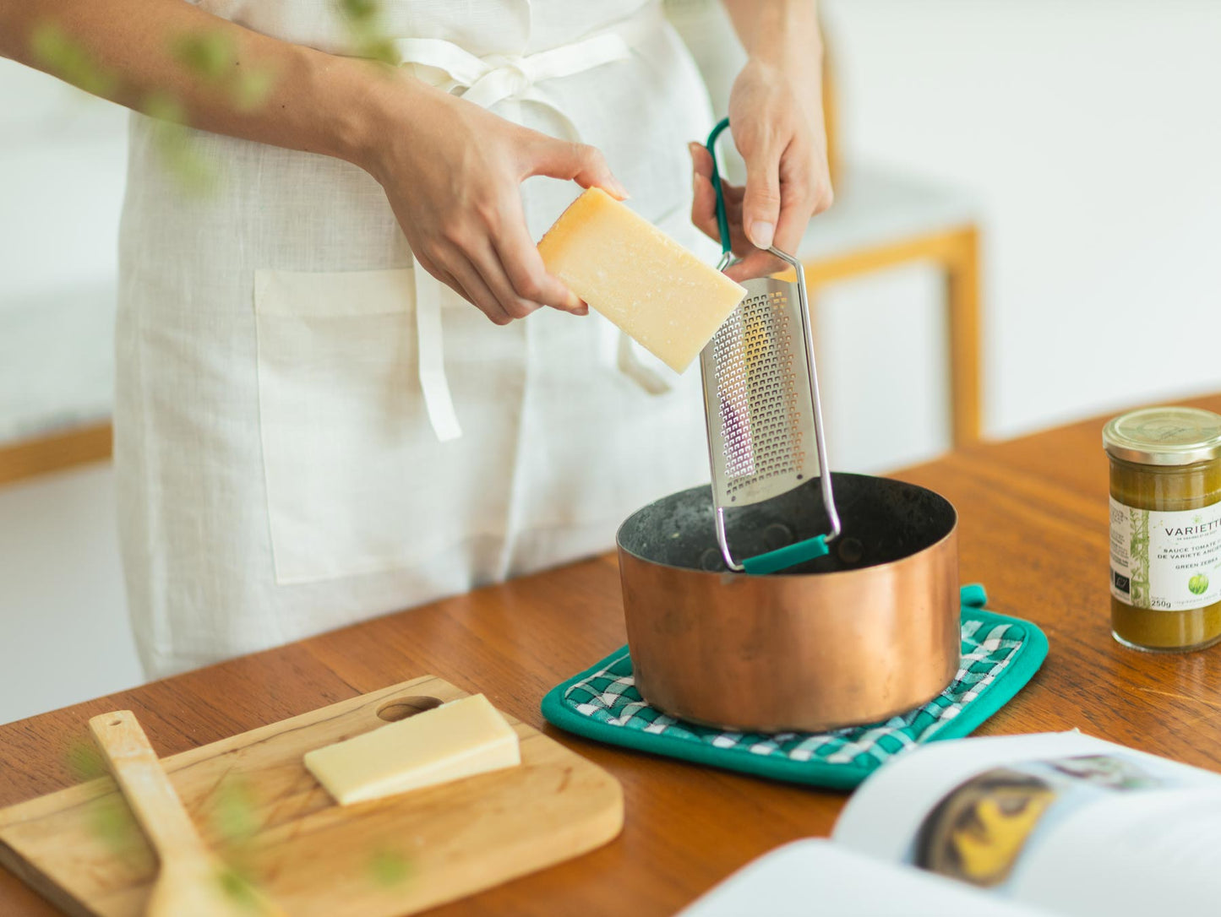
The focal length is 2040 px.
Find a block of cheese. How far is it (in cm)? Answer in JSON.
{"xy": [417, 752], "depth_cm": 94.3}
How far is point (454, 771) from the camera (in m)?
0.939
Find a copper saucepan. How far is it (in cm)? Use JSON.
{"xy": [795, 612], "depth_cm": 93.2}
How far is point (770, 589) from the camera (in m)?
0.929
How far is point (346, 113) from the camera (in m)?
1.050
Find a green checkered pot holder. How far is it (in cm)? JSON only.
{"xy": [809, 754], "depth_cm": 95.7}
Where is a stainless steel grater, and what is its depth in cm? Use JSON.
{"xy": [762, 405], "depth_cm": 106.3}
